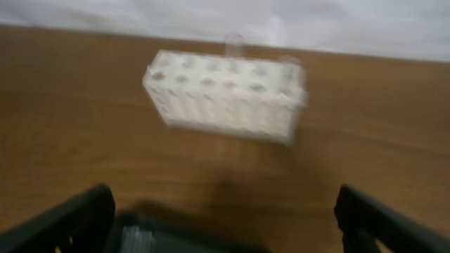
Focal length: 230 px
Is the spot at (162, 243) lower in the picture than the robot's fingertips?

Yes.

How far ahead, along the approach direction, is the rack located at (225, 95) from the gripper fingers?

Approx. 7.1 inches.

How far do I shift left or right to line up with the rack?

0.5 inches left.

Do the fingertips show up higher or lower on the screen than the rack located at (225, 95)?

Lower.

